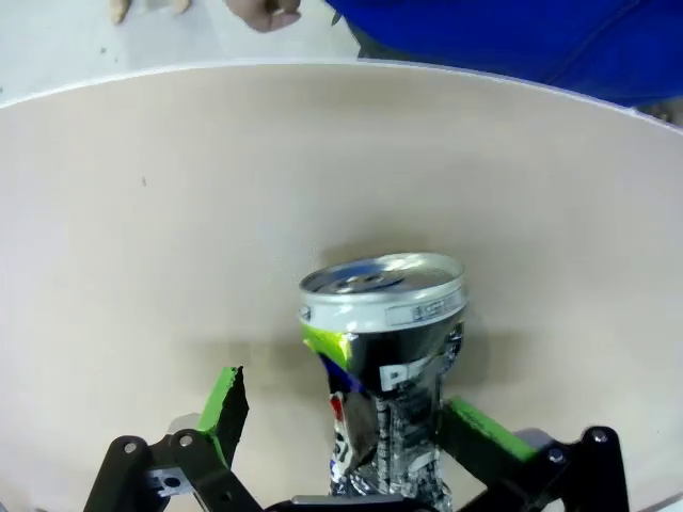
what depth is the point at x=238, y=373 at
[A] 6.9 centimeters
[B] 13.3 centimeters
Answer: [B]
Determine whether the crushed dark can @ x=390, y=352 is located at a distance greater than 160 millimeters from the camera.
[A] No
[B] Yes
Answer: [A]
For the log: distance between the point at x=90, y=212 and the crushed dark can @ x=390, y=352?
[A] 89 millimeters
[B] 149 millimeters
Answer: [B]
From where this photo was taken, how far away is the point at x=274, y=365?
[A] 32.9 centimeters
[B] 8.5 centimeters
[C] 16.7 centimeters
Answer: [C]
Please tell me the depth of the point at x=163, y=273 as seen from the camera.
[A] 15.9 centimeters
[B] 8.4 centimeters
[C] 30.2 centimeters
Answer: [A]
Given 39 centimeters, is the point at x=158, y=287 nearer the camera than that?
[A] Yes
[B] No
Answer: [A]
